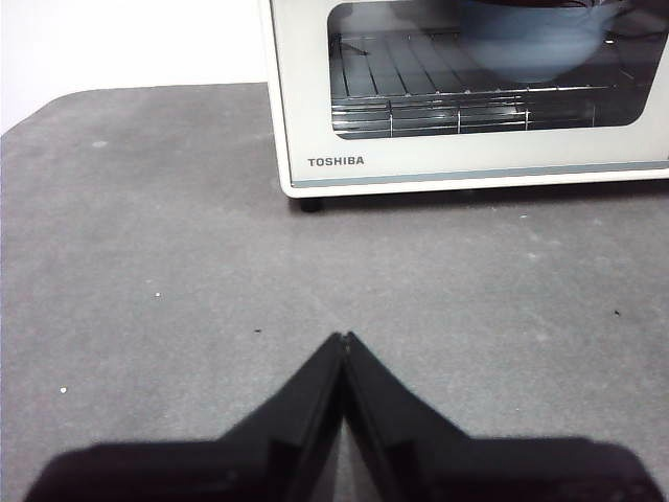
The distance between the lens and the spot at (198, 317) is 30 cm.
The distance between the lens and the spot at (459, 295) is 31 cm.
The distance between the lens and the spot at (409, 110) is 33 cm.
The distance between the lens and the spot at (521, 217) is 38 cm.
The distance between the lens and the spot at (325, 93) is 32 cm.
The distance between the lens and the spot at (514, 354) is 27 cm.
